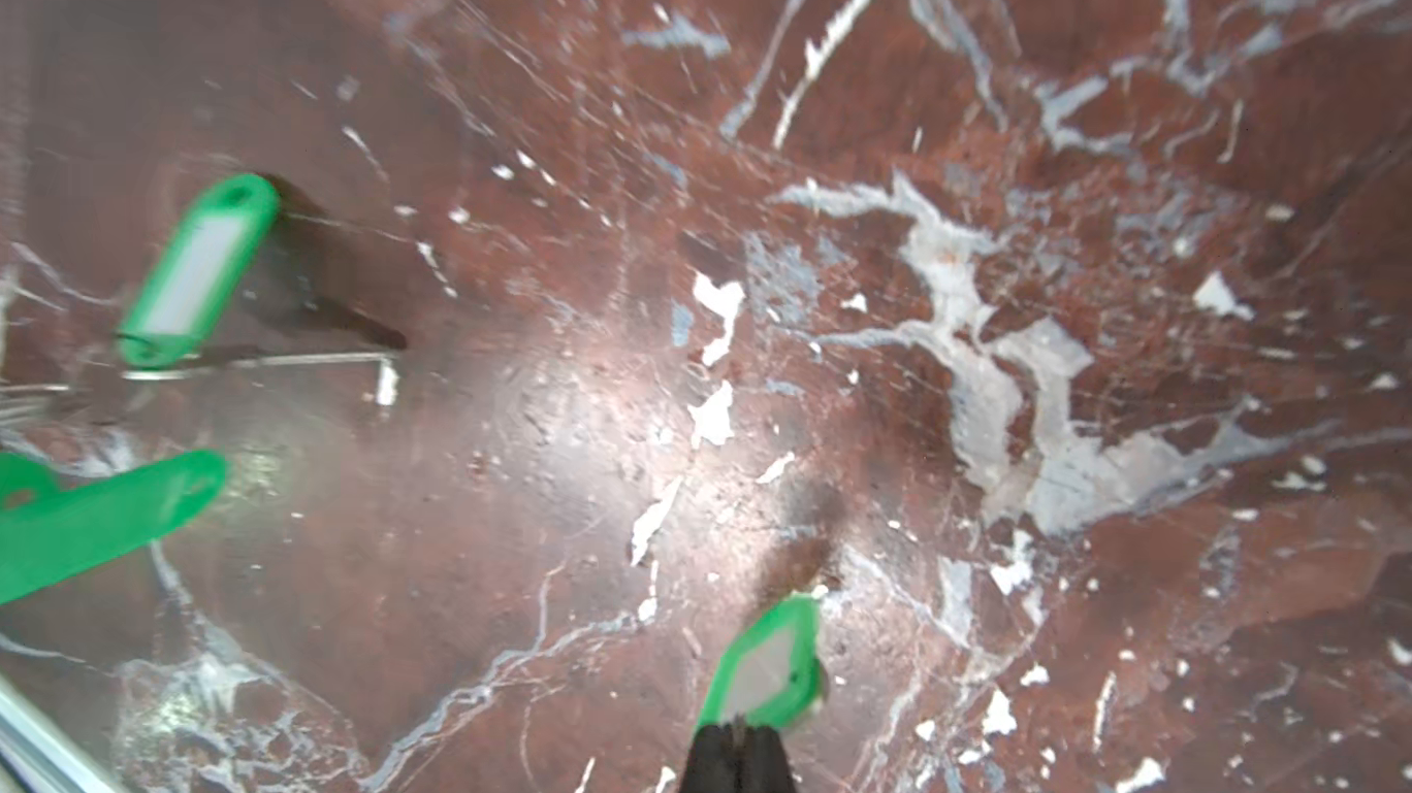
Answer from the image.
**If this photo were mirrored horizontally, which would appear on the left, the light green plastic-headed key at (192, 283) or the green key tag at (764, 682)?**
the green key tag

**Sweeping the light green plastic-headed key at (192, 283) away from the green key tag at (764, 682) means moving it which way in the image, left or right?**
left

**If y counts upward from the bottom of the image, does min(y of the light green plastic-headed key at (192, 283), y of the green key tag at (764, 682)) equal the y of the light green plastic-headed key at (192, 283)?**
no

